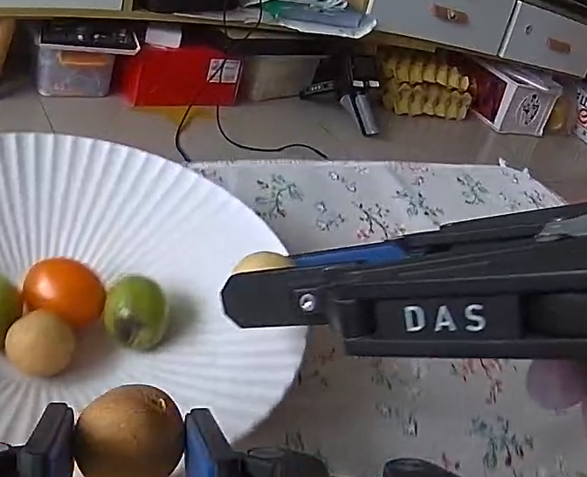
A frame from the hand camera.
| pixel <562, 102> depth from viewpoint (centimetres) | 189.8 |
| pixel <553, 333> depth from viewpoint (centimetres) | 12.6 |
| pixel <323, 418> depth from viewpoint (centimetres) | 27.1 |
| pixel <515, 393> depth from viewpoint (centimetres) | 33.2 |
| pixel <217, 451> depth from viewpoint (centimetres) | 11.4 |
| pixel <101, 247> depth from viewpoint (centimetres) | 29.8 |
